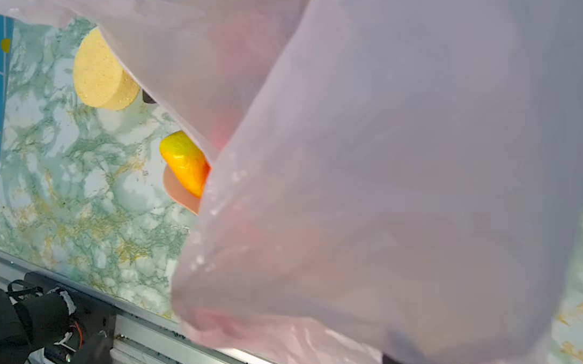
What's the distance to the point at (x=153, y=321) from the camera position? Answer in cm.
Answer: 44.1
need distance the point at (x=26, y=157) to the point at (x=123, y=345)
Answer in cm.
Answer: 33.6
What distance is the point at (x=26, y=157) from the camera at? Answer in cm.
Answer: 54.6
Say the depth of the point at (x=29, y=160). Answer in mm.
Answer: 543
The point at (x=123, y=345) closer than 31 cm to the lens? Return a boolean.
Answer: False
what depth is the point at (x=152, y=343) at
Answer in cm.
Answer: 44.2
